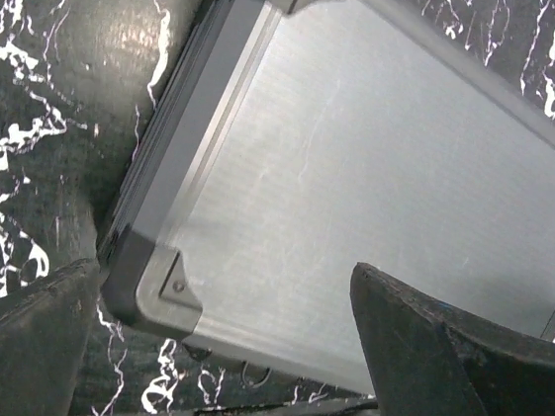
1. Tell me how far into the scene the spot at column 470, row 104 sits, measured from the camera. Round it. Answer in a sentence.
From the viewpoint of this photo, the spot at column 470, row 104 is 26 cm away.
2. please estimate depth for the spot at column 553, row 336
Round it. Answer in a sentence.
The depth of the spot at column 553, row 336 is 35 cm.
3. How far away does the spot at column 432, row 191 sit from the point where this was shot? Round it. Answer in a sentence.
The spot at column 432, row 191 sits 27 cm from the camera.
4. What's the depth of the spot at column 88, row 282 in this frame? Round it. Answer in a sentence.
In this image, the depth of the spot at column 88, row 282 is roughly 13 cm.
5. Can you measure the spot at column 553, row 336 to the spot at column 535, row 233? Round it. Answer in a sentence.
The spot at column 553, row 336 and the spot at column 535, row 233 sit about 10 cm from each other.
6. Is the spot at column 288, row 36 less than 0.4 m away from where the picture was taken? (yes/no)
yes
